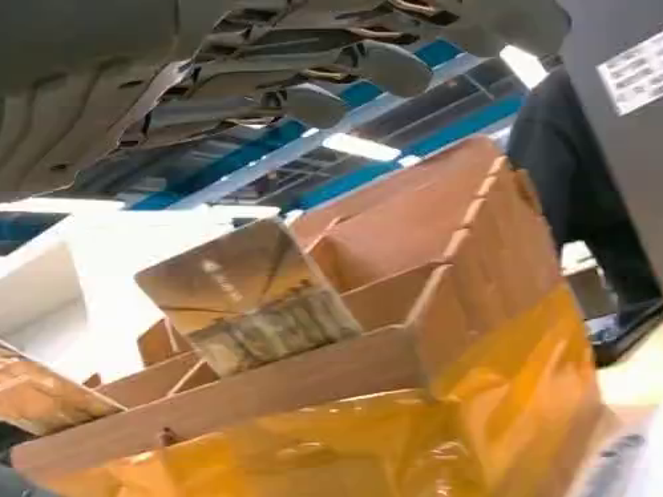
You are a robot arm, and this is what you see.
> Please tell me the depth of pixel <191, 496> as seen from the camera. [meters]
0.174 meters
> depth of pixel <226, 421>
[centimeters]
16.5 centimeters
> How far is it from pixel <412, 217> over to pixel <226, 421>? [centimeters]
12.9 centimeters
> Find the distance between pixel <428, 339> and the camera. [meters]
0.132 meters
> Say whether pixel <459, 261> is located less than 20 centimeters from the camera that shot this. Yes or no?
Yes
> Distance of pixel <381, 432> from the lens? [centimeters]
13.6 centimeters
